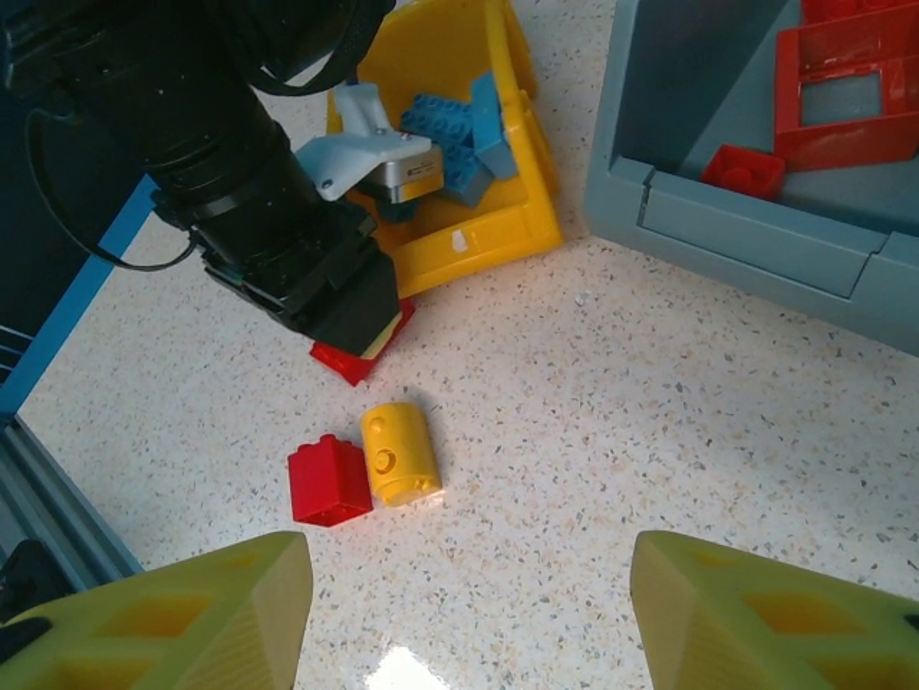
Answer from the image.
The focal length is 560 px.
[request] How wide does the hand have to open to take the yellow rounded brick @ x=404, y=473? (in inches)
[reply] Around 1.4 in, I'd say.
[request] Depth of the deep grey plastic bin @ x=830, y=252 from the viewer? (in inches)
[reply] 8.2 in from the camera.
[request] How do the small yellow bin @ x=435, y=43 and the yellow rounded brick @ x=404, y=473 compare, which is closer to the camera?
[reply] Looks like the yellow rounded brick.
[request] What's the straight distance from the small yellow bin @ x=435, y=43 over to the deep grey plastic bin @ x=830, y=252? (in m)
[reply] About 0.277 m.
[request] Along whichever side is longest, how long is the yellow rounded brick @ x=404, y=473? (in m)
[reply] It measures roughly 0.052 m.
